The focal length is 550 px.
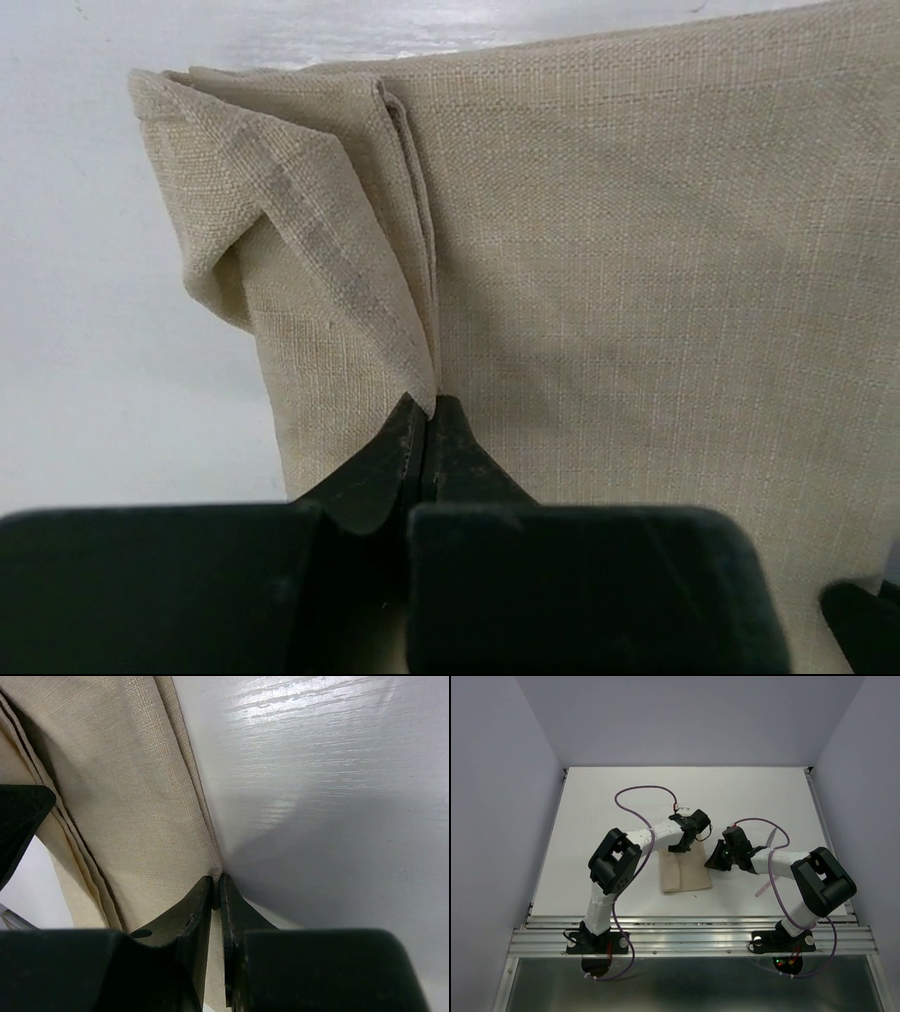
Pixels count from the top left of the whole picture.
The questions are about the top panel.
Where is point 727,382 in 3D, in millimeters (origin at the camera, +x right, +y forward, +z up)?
(76, 152, -10)

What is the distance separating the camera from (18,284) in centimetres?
18.7

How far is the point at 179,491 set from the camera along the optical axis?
8.22 inches

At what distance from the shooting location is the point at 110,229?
172mm

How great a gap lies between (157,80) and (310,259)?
0.055m

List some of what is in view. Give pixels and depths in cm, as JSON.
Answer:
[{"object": "napkin", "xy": [632, 281], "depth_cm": 14.6}]

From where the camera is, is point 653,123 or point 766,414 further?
point 766,414

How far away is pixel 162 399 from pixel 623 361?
0.514 ft

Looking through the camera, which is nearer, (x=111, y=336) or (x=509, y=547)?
(x=509, y=547)

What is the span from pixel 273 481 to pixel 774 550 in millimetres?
165

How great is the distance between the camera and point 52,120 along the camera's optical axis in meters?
0.161

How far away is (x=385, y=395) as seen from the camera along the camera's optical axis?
16.0 cm

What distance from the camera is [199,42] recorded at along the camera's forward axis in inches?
5.69

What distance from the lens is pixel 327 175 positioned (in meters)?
0.127

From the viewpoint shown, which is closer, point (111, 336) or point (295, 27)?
point (295, 27)

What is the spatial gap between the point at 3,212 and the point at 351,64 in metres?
0.131

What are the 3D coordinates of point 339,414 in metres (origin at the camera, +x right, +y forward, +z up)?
(-0.034, 0.166, -0.021)

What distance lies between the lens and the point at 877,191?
0.410ft
